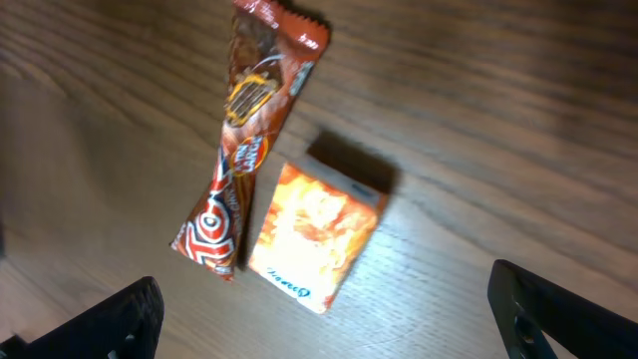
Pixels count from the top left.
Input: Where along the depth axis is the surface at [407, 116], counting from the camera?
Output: 15.6 cm
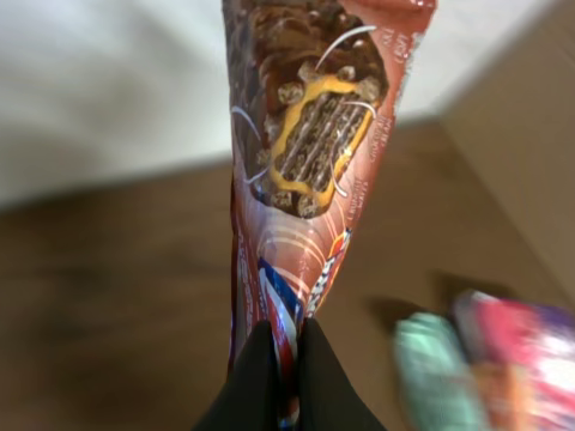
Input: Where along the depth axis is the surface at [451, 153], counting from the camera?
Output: 56.8 cm
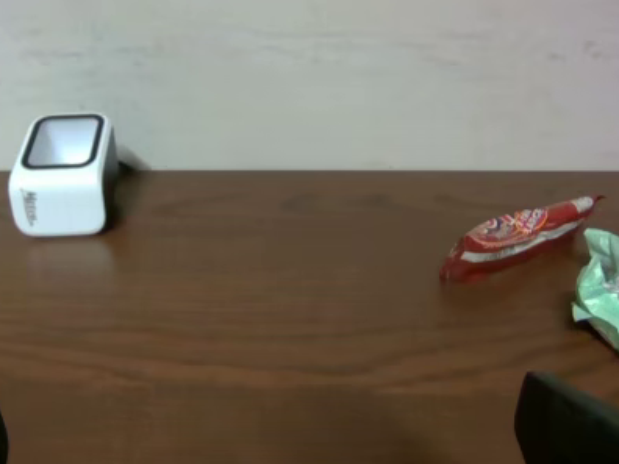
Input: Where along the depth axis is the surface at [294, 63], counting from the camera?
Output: 55.8 cm
